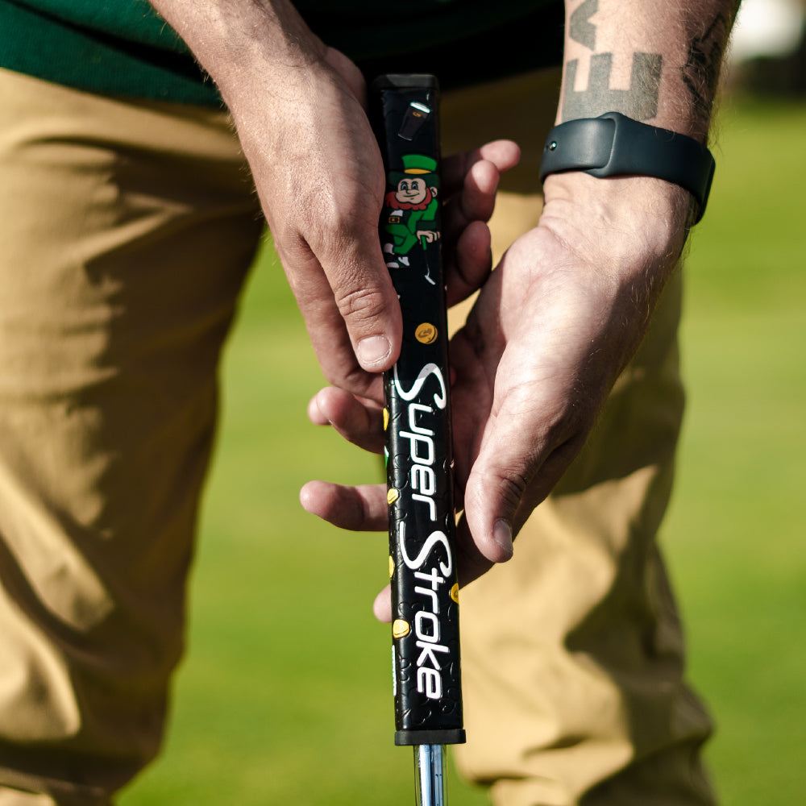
dist the silicone wristband at (629, 154) to the black putter grip at (419, 423): 0.13 m
the silicone wristband distance from viewpoint: 0.61 m
the spot at (495, 440) depth from viewpoint: 0.59 m
est. distance the spot at (371, 421) to the spot at (402, 461): 0.05 m
depth of the black putter grip at (419, 423): 0.62 m
Euclidean distance the spot at (495, 440) to the spot at (439, 530): 0.05 m
viewer distance to the spot at (402, 461): 0.62 m
lens-to-spot at (439, 530) distance: 0.61 m
